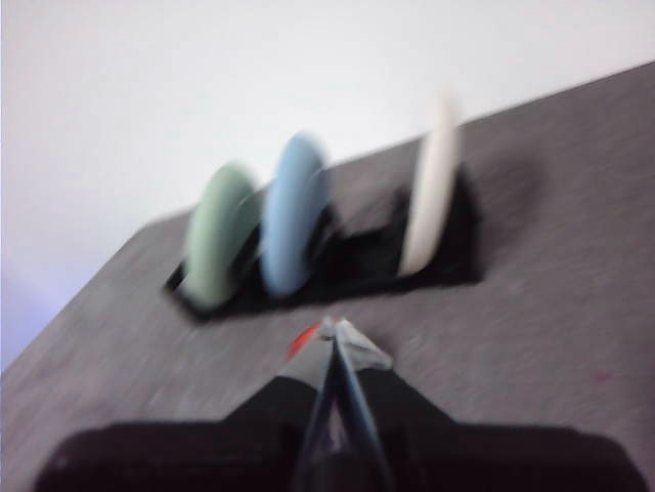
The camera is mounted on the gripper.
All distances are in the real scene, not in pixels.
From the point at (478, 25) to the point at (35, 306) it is 1.39 m.
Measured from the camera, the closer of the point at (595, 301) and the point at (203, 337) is the point at (595, 301).
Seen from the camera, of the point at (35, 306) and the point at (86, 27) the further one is the point at (35, 306).
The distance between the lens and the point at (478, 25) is 0.69 m.
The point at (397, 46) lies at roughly 0.73 m from the camera.
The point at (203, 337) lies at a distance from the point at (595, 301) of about 0.47 m.
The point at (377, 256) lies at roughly 0.58 m from the camera.
